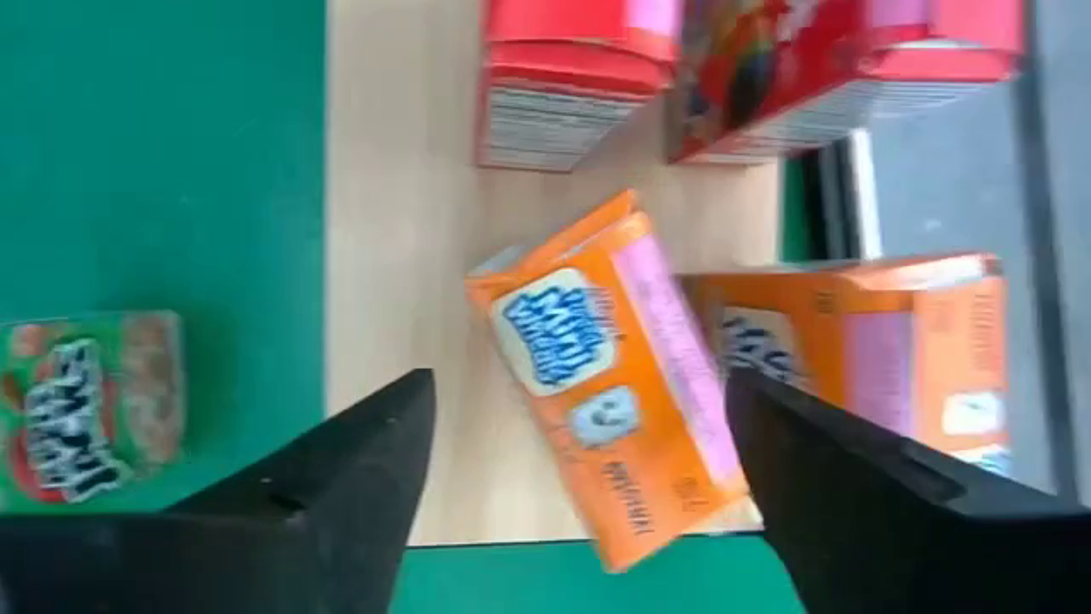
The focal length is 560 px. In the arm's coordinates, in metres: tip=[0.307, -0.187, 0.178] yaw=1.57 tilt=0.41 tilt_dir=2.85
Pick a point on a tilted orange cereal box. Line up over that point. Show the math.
Tilted orange cereal box: at (607, 384)
Going straight down, the gripper lands at: (589, 395)
Error right in the image ≈ 0.003 m
Error up in the image ≈ 0.002 m
Image right, in the arm's axes = (cos(yaw), sin(yaw)) = (cos(1.57), sin(1.57)) = (0.001, 1.000)
Image up, in the arm's axes = (-sin(yaw), cos(yaw)) = (-1.000, 0.001)
Move = error right * image right + error up * image up = 0.003 * (0.001, 1.000) + 0.002 * (-1.000, 0.001) = (-0.002, 0.003) m
New position = tip + move = (0.307, -0.187) + (-0.002, 0.003) = (0.305, -0.184) m
Length of the move = sqrt((-0.002)^2 + 0.003^2) = 0.004 m
Lined up already (within 0.02 m)? 0.004 < 0.02, so yes
